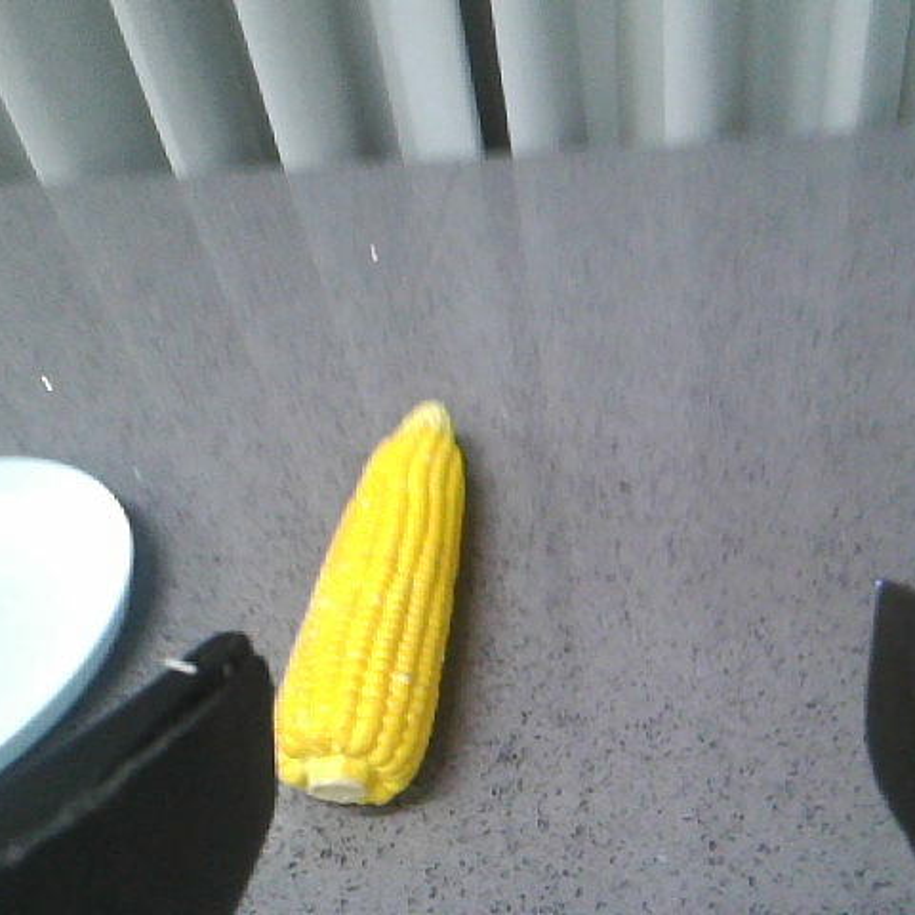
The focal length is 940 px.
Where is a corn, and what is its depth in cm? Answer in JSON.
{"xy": [363, 677], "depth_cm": 29.6}
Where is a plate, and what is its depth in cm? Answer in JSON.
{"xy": [40, 528], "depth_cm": 41.9}
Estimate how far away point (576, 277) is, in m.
0.552
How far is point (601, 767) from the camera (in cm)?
31.5
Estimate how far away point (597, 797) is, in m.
0.307
